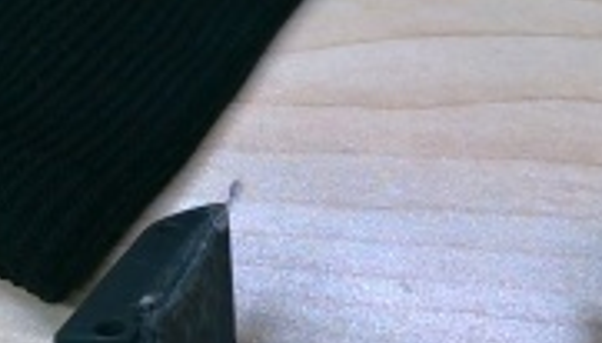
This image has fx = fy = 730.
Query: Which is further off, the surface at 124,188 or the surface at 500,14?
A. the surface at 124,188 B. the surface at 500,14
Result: B. the surface at 500,14
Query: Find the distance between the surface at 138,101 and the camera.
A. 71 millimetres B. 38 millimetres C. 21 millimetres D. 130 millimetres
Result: D. 130 millimetres
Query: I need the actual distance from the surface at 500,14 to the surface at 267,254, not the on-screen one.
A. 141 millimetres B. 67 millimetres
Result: B. 67 millimetres
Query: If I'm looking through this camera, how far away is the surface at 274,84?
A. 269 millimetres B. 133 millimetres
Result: B. 133 millimetres
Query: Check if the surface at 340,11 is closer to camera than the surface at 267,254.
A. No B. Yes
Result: A. No
